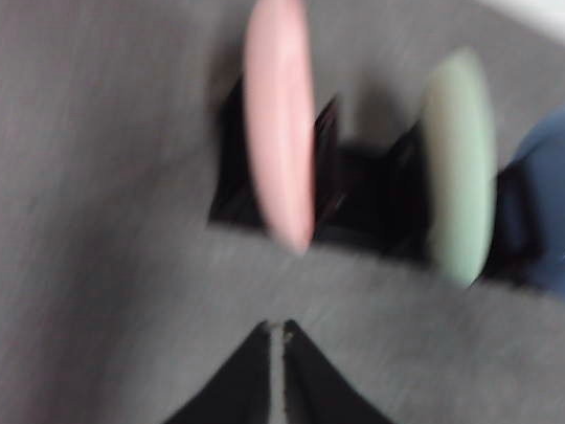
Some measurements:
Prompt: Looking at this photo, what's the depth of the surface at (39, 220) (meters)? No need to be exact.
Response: 0.33 m

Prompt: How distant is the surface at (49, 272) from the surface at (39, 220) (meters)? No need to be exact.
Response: 0.04 m

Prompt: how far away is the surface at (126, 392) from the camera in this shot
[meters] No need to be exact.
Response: 0.31 m

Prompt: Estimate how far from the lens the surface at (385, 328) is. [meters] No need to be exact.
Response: 0.42 m

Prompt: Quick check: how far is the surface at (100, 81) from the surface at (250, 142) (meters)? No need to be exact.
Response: 0.18 m

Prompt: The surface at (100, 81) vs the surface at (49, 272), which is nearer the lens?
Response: The surface at (49, 272)

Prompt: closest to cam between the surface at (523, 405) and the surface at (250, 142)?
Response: The surface at (250, 142)

